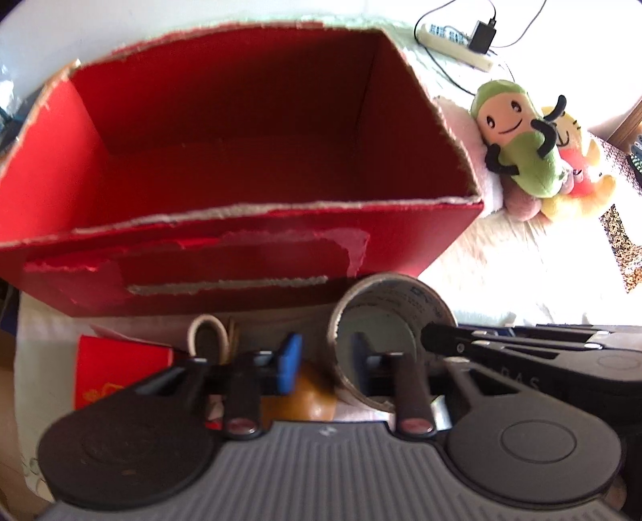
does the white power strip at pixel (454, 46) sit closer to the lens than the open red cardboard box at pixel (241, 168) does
No

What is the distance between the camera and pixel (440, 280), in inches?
The depth is 9.6 in.

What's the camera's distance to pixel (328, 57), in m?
Looks like 0.201 m.

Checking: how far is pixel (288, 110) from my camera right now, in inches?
Roughly 9.7 in.

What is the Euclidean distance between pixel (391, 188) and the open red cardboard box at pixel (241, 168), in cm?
Somewhere around 14.1 cm.

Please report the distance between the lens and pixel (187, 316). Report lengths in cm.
I'd estimate 20.0 cm.

